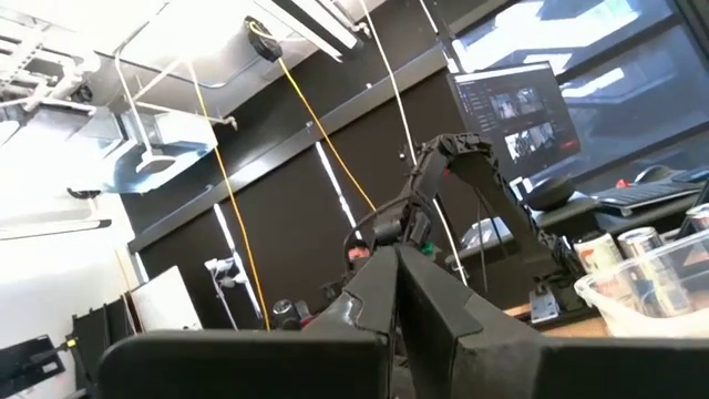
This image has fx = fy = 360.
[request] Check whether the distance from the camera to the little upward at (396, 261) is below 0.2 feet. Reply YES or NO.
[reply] NO
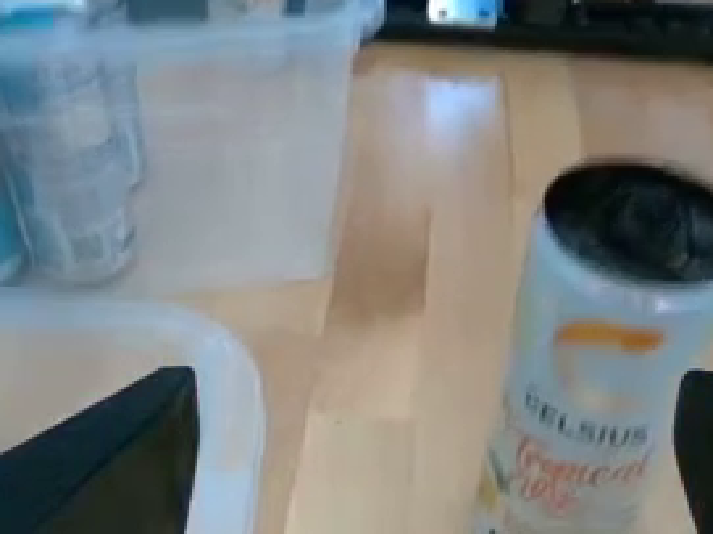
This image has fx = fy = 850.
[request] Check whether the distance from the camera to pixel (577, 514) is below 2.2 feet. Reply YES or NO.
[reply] YES
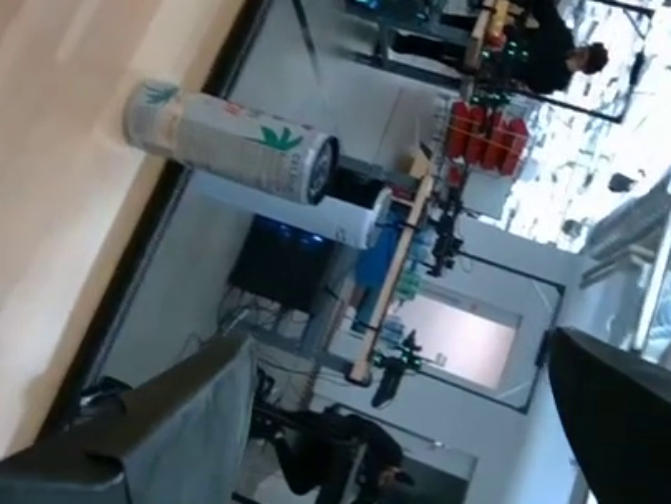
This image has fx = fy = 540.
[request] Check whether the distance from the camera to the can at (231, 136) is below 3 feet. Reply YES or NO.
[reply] YES
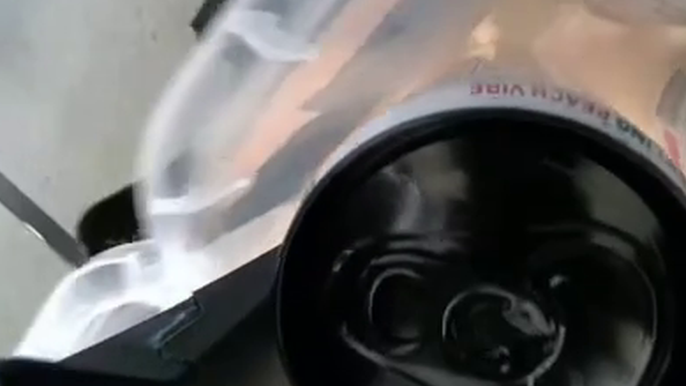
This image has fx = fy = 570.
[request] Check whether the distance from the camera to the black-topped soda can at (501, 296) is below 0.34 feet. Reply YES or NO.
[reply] YES
